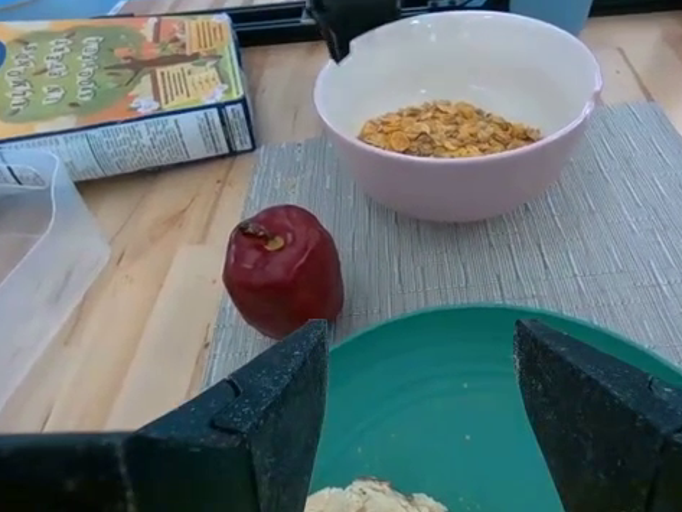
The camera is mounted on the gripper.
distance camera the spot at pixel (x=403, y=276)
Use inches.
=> 12.4 in
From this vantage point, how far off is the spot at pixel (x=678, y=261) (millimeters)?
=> 284 mm
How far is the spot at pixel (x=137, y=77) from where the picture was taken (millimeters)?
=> 440 mm
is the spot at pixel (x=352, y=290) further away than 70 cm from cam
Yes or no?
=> no
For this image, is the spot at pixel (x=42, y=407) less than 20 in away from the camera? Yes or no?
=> yes
